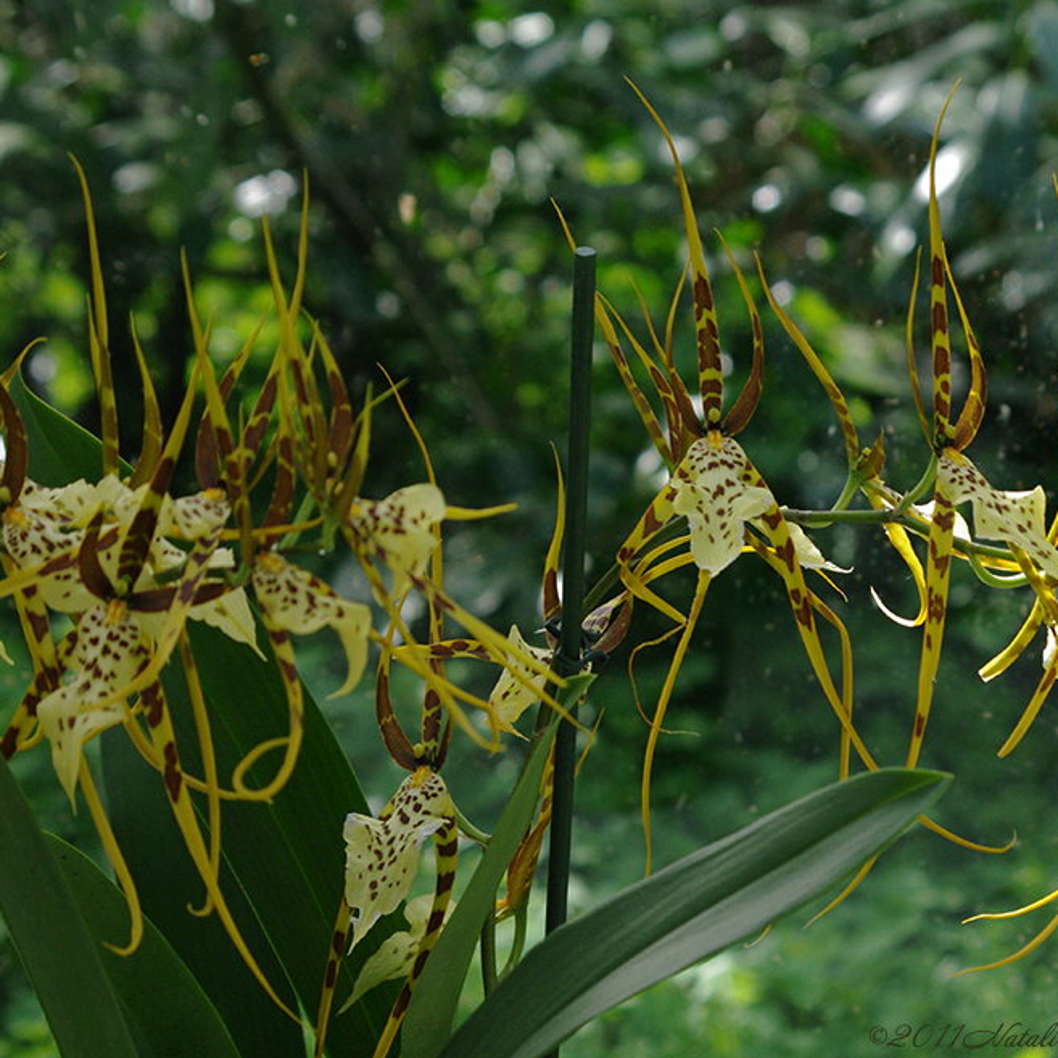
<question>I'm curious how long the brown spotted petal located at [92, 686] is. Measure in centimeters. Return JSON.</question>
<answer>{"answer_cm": 4.8}</answer>
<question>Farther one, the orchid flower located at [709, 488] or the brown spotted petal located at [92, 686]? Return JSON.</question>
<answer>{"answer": "orchid flower"}</answer>
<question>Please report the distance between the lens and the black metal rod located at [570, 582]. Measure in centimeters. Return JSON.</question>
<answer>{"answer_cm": 40.4}</answer>
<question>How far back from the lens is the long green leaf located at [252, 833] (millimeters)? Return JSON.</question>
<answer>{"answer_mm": 433}</answer>
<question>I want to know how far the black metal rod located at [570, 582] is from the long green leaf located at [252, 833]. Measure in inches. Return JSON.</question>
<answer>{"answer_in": 5.5}</answer>
